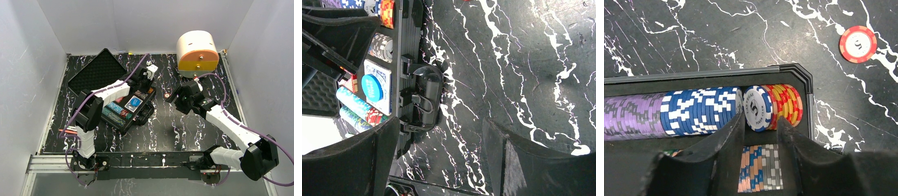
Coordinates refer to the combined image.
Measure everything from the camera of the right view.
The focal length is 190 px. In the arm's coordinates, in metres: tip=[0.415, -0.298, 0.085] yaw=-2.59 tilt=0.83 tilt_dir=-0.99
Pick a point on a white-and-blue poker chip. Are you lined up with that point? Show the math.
White-and-blue poker chip: at (756, 108)
Going straight down, the gripper lands at: (760, 116)
Gap right in the image ≈ -0.004 m
Gap up in the image ≈ 0.006 m
Image right, in the arm's axes = (cos(yaw), sin(yaw)) = (cos(-2.59), sin(-2.59)) = (-0.852, -0.524)
Image up, in the arm's axes = (-sin(yaw), cos(yaw)) = (0.524, -0.852)
Move = gap right × image right + gap up × image up = -0.004 × (-0.852, -0.524) + 0.006 × (0.524, -0.852) = (0.007, -0.003) m
Target = tip + move = (0.415, -0.298) + (0.007, -0.003) = (0.422, -0.301) m
Length of the move = √(0.007² + (-0.003)²) = 0.008 m
Lined up (within 0.02 m)? 0.008 < 0.02, so yes
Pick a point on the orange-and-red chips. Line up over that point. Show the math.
Orange-and-red chips: at (787, 103)
Going straight down, the gripper lands at: (760, 116)
Gap right in the image ≈ 0.022 m
Gap up in the image ≈ 0.011 m
Image right, in the arm's axes = (cos(yaw), sin(yaw)) = (cos(-2.59), sin(-2.59)) = (-0.852, -0.524)
Image up, in the arm's axes = (-sin(yaw), cos(yaw)) = (0.524, -0.852)
Move = gap right × image right + gap up × image up = 0.022 × (-0.852, -0.524) + 0.011 × (0.524, -0.852) = (-0.013, -0.021) m
Target = tip + move = (0.415, -0.298) + (-0.013, -0.021) = (0.402, -0.319) m
Length of the move = √((-0.013)² + (-0.021)²) = 0.025 m
Lined up before moving (within 0.02 m)? 0.025 ≥ 0.02, so no
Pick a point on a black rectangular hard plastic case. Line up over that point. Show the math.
Black rectangular hard plastic case: at (690, 74)
Going straight down, the gripper lands at: (760, 116)
Gap right in the image ≈ -0.060 m
Gap up in the image ≈ 0.034 m
Image right, in the arm's axes = (cos(yaw), sin(yaw)) = (cos(-2.59), sin(-2.59)) = (-0.852, -0.524)
Image up, in the arm's axes = (-sin(yaw), cos(yaw)) = (0.524, -0.852)
Move = gap right × image right + gap up × image up = -0.060 × (-0.852, -0.524) + 0.034 × (0.524, -0.852) = (0.069, 0.002) m
Target = tip + move = (0.415, -0.298) + (0.069, 0.002) = (0.484, -0.296) m
Length of the move = √(0.069² + 0.002²) = 0.069 m
Lined up before moving (within 0.02 m)? 0.069 ≥ 0.02, so no
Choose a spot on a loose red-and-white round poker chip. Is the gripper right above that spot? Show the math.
Loose red-and-white round poker chip: at (857, 44)
Going straight down, the gripper lands at: (760, 116)
Gap right in the image ≈ 0.103 m
Gap up in the image ≈ 0.070 m
Image right, in the arm's axes = (cos(yaw), sin(yaw)) = (cos(-2.59), sin(-2.59)) = (-0.852, -0.524)
Image up, in the arm's axes = (-sin(yaw), cos(yaw)) = (0.524, -0.852)
Move = gap right × image right + gap up × image up = 0.103 × (-0.852, -0.524) + 0.070 × (0.524, -0.852) = (-0.051, -0.114) m
Target = tip + move = (0.415, -0.298) + (-0.051, -0.114) = (0.364, -0.412) m
Length of the move = √((-0.051)² + (-0.114)²) = 0.125 m
Lined up (within 0.02 m)? 0.125 ≥ 0.02, so no
